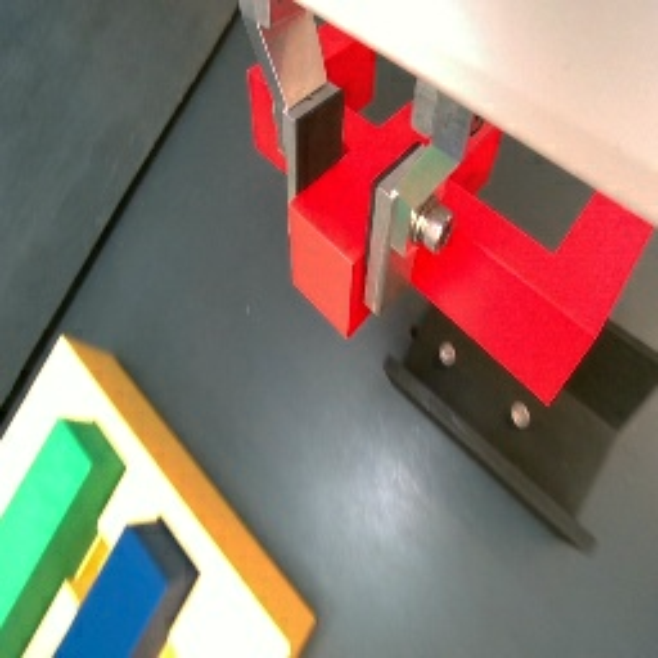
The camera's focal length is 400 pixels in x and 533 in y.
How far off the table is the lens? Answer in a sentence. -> The camera is at 27.8 centimetres.
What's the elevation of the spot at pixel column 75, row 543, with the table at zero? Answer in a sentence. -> It's 6.0 centimetres up.
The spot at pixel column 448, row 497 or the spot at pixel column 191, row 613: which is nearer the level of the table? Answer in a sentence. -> The spot at pixel column 448, row 497 is lower.
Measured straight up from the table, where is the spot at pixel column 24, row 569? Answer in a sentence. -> It's 8.2 centimetres up.
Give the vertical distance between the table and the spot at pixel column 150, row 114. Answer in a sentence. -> Its height is 2.0 centimetres.
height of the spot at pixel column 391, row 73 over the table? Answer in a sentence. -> Its height is 0.0 centimetres.
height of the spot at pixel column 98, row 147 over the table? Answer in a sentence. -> It's 3.4 centimetres up.
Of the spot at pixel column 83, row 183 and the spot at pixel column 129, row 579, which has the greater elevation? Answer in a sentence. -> It's the spot at pixel column 129, row 579.
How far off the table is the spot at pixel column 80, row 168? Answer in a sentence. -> It's 3.7 centimetres up.
